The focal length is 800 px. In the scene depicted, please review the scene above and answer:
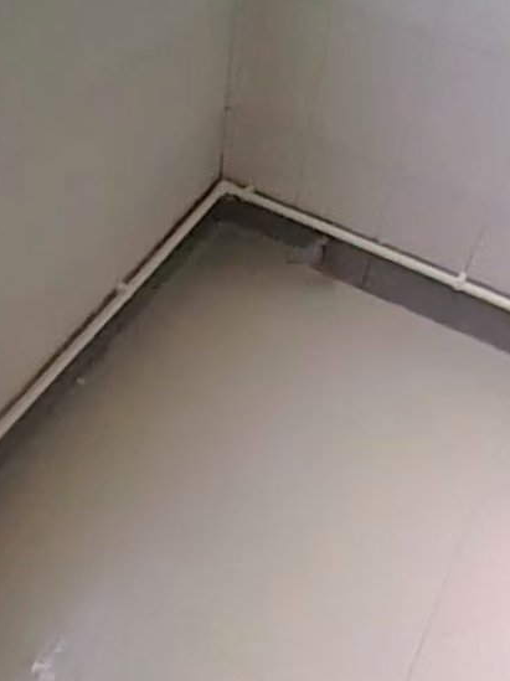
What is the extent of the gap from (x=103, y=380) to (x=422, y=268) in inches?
31.19

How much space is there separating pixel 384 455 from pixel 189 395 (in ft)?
1.612

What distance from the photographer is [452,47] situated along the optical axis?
148.3 centimetres

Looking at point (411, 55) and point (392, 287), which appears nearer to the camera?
point (411, 55)

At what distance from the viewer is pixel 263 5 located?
1.500m

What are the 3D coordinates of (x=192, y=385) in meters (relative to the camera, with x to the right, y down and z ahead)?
(-0.156, 0.110, 1.997)

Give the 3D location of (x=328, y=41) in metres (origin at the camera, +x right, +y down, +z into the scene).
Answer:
(0.149, -0.606, 1.593)

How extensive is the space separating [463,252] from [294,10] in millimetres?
658

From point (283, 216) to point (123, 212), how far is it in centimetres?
40.3

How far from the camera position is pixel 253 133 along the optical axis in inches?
71.29

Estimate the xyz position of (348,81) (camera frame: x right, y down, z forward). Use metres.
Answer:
(0.195, -0.544, 1.660)

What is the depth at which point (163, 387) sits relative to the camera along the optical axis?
1964mm

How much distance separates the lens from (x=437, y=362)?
2004 mm

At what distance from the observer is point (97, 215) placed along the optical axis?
185.0 cm

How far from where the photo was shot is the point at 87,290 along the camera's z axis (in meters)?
1.953

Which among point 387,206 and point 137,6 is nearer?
point 137,6

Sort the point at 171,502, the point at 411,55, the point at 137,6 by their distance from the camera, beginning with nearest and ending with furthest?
the point at 137,6 → the point at 411,55 → the point at 171,502

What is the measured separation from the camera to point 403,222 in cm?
180.5

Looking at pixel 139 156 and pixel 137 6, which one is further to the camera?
pixel 139 156

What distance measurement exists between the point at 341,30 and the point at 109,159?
566mm

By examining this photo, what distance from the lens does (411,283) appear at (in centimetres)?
193.0

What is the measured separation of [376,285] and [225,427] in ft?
1.674

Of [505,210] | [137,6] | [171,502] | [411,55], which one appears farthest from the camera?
[171,502]
